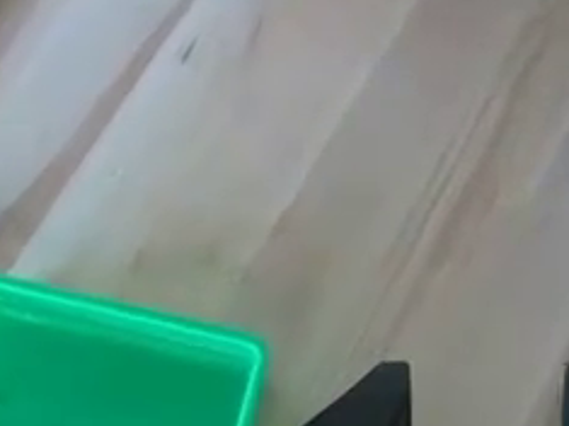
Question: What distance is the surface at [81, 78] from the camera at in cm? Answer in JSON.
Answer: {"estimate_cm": 37.6}

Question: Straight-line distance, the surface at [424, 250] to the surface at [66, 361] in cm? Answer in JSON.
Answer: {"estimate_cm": 15.7}

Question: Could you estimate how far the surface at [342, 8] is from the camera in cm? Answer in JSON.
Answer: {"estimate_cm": 36.4}

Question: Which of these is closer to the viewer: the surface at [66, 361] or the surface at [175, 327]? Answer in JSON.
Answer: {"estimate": "surface at [175, 327]"}

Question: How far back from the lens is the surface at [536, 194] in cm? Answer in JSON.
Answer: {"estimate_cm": 33.0}

